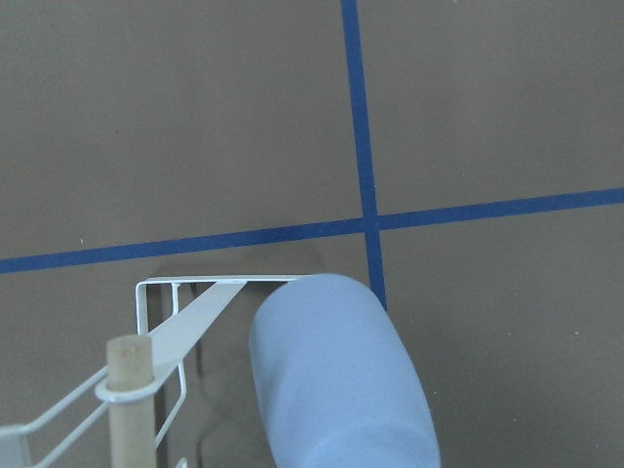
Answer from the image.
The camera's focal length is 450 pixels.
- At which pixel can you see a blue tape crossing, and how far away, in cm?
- (370, 223), 31.0 centimeters
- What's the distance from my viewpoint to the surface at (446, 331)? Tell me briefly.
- Depth: 31.5 centimeters.
